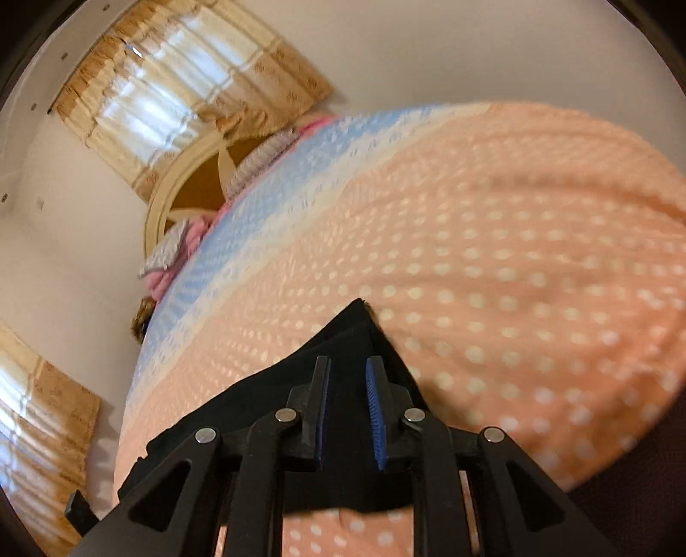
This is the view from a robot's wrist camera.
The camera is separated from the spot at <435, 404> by 130 millimetres.
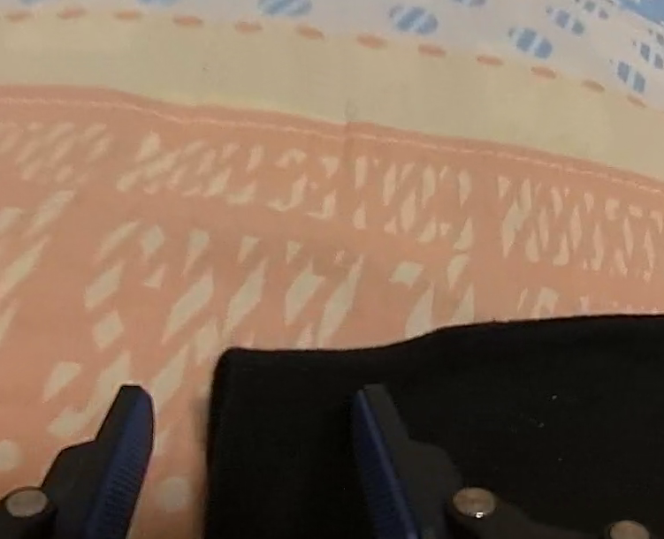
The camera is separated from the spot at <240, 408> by 132 millimetres.
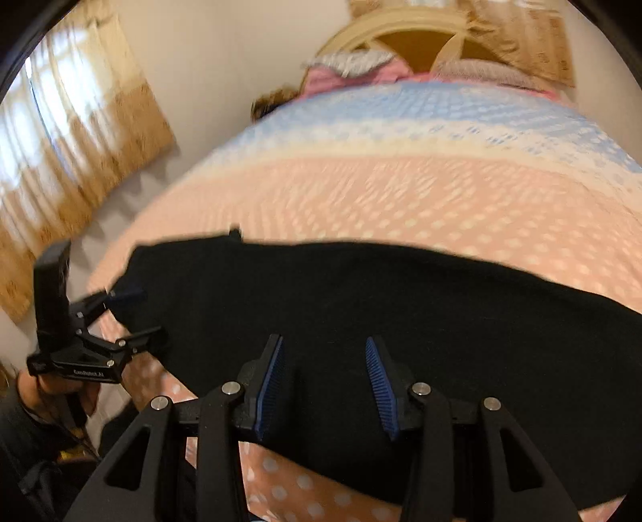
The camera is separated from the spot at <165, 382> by 182 millimetres.
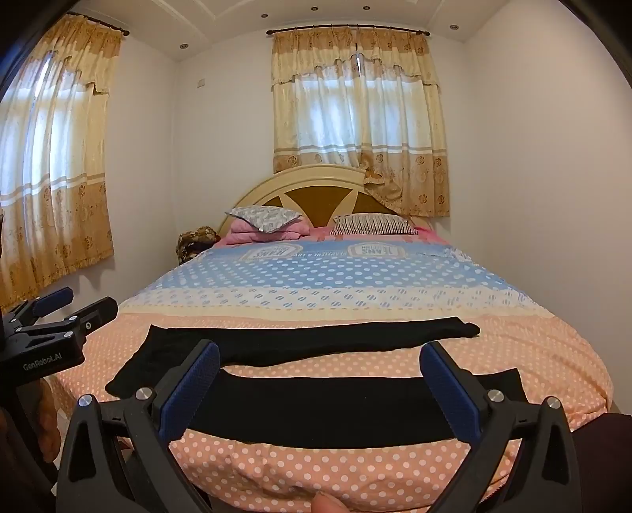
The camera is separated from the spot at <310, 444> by 282 millimetres.
